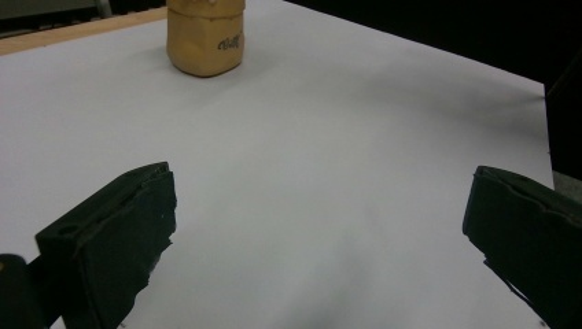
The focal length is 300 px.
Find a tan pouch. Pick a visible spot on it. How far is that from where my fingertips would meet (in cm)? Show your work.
Where the fingertips would meet: at (318, 181), depth ~ 11.2 cm
Tan pouch: at (205, 45), depth ~ 28.8 cm
Ahead = object depth - fingertip depth = 28.8 - 11.2 = 17.6 cm
Right of the fingertips ~ -9.3 cm
Down from the fingertips ~ -12.2 cm
Total distance = sqrt(ahead**2 + right**2 + down**2) = sqrt(17.6**2 + (-9.3)**2 + (-12.2)**2) = 23.3 cm
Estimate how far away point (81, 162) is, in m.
0.203
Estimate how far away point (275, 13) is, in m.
0.510
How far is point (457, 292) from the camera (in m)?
0.168
